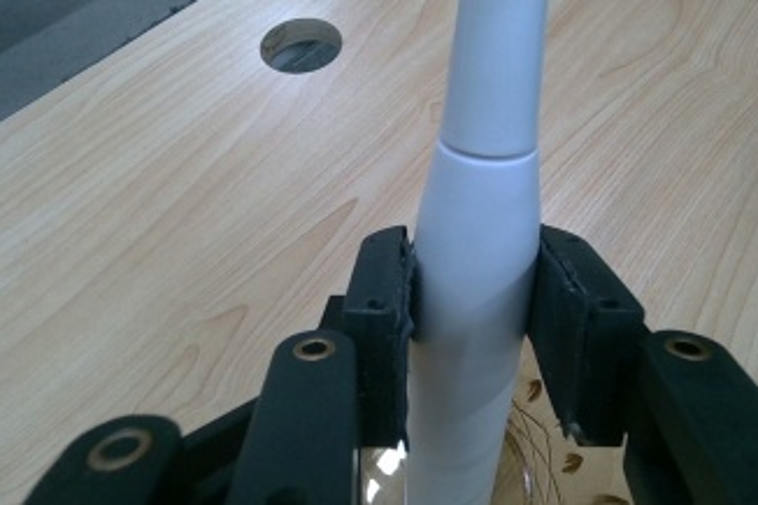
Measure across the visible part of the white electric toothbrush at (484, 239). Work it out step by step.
Real size: about 2.2 cm
Endpoints: (417, 237), (538, 242)
Size in pixels = sqrt((538 - 417)^2 + (242 - 237)^2) = 121 px
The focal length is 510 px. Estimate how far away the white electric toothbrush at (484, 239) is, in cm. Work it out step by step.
Depth = focal length * real size / size in pixels = 510 * 2.2 / 121 = 9.3 cm
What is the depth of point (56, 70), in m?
1.155
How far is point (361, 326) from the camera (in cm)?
7.5
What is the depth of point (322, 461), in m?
0.053
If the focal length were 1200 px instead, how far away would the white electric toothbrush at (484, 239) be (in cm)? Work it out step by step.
Depth = focal length * real size / size in pixels = 1200 * 2.2 / 121 = 21.8 cm
